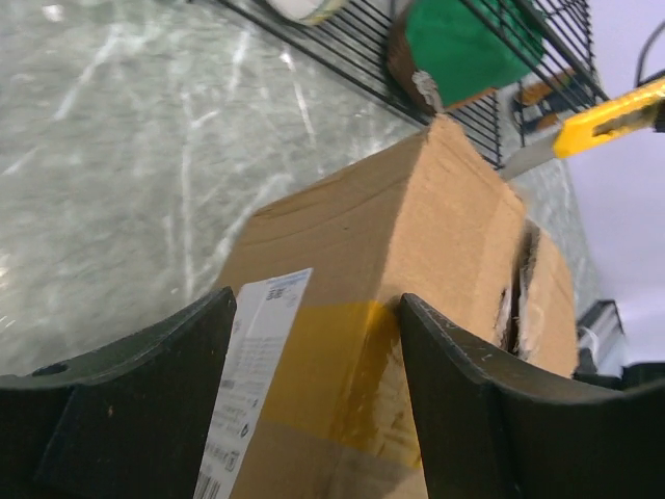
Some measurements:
For the green pouch to come early in a sideways sweep across the picture, which side should the sweep start on, left or right?
Right.
Measured horizontally, which side edge of the photo is a longer distance from the green pouch: left or right?
Left.
